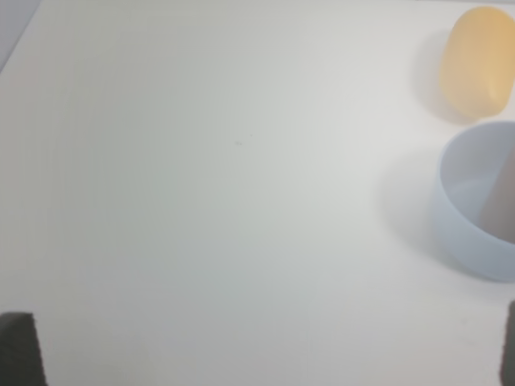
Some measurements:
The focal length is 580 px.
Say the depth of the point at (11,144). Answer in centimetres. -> It's about 49.1 cm away.
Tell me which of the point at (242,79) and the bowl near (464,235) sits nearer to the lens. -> The bowl near (464,235) sits closer.
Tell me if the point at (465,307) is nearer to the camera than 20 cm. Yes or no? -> No.
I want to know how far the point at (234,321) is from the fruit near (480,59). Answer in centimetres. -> Approximately 29.1 cm.
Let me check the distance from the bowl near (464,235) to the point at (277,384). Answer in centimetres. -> They're about 15.6 cm apart.
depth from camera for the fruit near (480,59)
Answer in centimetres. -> Maybe 48.0 cm.
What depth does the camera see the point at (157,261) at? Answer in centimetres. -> It's 42.2 cm away.
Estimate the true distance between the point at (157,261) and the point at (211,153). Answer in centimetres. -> Estimated: 11.1 cm.
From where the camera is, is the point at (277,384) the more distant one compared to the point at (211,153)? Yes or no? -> No.
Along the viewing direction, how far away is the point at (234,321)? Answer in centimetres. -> 39.4 cm from the camera.
